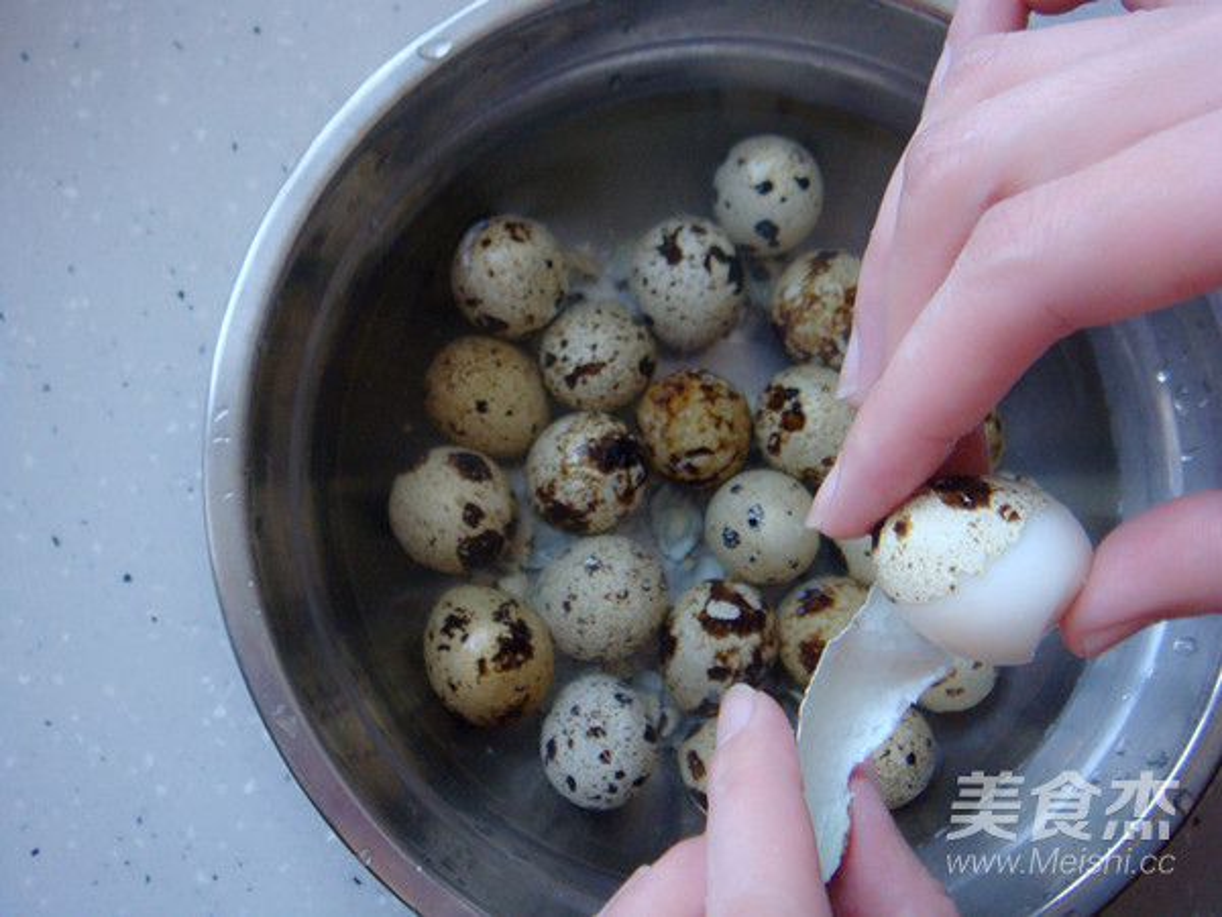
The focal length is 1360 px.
Depth estimate for the speckled quail egg at column 982, row 565, please. In mm, please.

202

What is the distance between the speckled quail egg at column 982, row 565 and the point at column 98, row 194, measured point to point? In mm, please.

198

Checking: how far is the cracked quail egg at column 487, row 655 from my camera right now? In mm, please.

259

Does the point at column 996, row 253 lie beyond 120 mm of the camera?

yes

what is distance of the point at column 667, row 60 to the camera
In mm, please.

277

Say the depth of the point at column 98, row 194. In mm, please.

287

distance from camera to the point at column 121, row 598? In mm, please.

277

